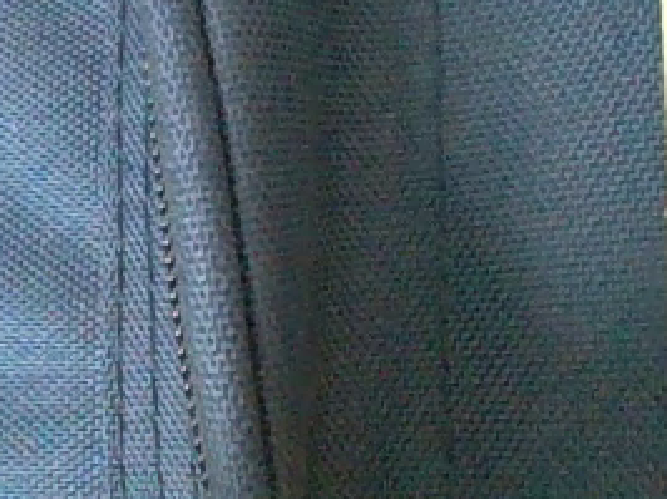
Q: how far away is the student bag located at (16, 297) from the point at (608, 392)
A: 68 mm
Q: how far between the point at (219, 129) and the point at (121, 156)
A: 22 mm
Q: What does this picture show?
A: It is a close-up of dark, coarsely woven fabric with seams and what looks like a zipper running down the left side.
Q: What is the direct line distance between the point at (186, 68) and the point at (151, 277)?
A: 27 mm
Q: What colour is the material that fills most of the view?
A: Dark blue-grey
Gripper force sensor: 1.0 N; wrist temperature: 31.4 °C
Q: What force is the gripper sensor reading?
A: The gripper force sensor reads 1.0 N.
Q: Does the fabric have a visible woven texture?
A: Yes, it does.
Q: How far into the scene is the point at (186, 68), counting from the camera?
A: 88 mm
